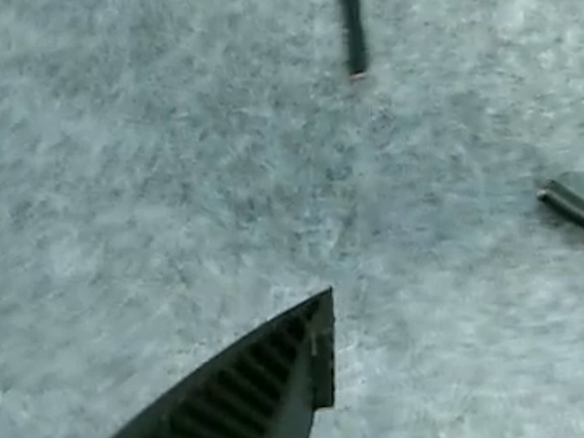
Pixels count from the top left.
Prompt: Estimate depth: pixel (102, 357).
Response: It's roughly 164 millimeters from the lens.

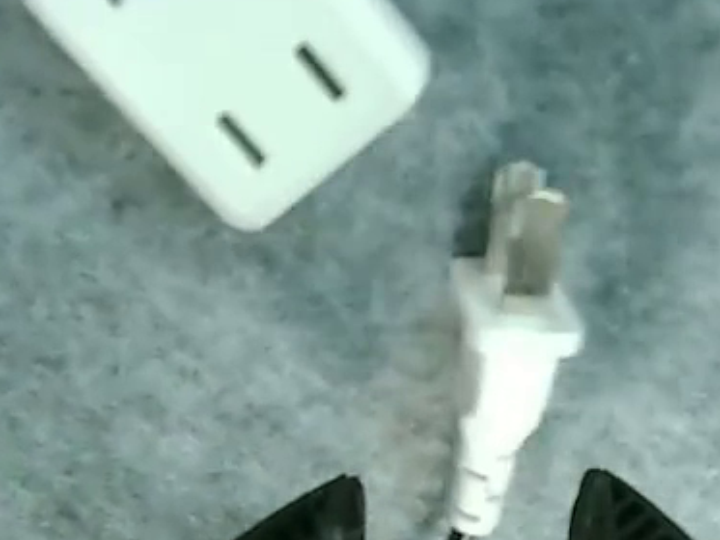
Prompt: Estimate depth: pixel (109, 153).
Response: It's roughly 122 millimeters from the lens.

